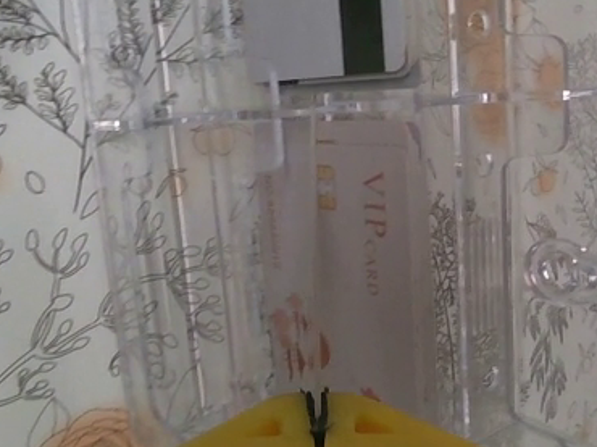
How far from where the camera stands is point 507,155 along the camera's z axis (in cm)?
27.3

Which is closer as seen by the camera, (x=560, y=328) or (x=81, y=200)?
(x=81, y=200)

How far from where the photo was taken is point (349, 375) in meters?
0.164

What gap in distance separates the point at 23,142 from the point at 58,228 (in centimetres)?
2.5

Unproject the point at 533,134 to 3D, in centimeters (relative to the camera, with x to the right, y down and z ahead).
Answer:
(10.6, -4.0, 28.0)

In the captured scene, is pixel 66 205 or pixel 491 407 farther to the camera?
pixel 491 407

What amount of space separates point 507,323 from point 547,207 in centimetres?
5.8

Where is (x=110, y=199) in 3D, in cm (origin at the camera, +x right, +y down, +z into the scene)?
(-5.4, -0.7, 18.4)

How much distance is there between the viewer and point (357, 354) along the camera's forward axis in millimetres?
161

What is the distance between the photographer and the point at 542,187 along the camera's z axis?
290mm

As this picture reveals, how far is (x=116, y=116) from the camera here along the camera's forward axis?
0.181m

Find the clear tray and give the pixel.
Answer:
(563, 205)

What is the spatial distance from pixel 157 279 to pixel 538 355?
0.199 metres

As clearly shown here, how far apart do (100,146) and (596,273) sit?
0.258 m

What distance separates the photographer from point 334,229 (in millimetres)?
156

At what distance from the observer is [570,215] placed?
30.4 centimetres

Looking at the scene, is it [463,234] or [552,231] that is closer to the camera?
[463,234]

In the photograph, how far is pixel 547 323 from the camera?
0.305 m
